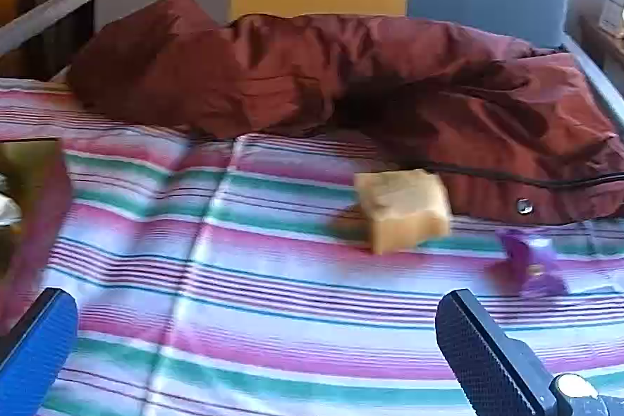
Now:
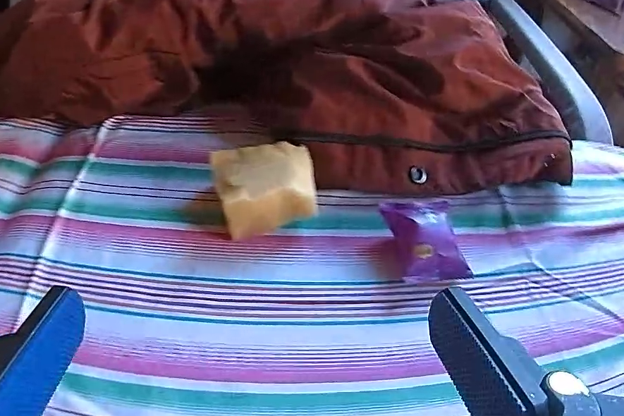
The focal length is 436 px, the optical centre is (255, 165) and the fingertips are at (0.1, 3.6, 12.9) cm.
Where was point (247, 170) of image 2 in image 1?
[391, 193]
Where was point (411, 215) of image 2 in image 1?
[524, 240]
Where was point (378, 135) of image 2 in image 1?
[493, 169]
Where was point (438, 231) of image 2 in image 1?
[545, 255]
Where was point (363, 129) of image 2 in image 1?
[481, 163]
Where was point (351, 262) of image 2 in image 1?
[475, 278]
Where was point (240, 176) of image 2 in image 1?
[386, 197]
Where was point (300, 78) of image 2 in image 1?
[427, 114]
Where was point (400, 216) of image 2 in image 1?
[515, 240]
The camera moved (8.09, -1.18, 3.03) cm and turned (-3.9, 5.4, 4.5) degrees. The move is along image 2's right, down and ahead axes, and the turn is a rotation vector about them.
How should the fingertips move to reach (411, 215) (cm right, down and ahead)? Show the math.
In image 1: (524, 240)
Lens distortion: too large to triangulate
Depth ≈ 28.7 cm
Right of the camera ≈ 10.8 cm
Down from the camera ≈ 3.5 cm
Offset = (right, down, depth) − fingertips = (10.8, 3.5, 28.7) − (0.1, 3.6, 12.9) = (10.7, -0.1, 15.8) cm
If I closed now, would that point be between the fingertips? no
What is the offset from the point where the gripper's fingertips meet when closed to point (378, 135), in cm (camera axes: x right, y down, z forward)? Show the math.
In image 1: (493, 169)
Lens distortion: too large to triangulate
Depth ≈ 33.9 cm
Right of the camera ≈ 9.8 cm
Down from the camera ≈ -2.4 cm
Offset = (right, down, depth) − fingertips = (9.8, -2.4, 33.9) − (0.1, 3.6, 12.9) = (9.7, -6.0, 21.0) cm
If I closed now, would that point be between the fingertips? no
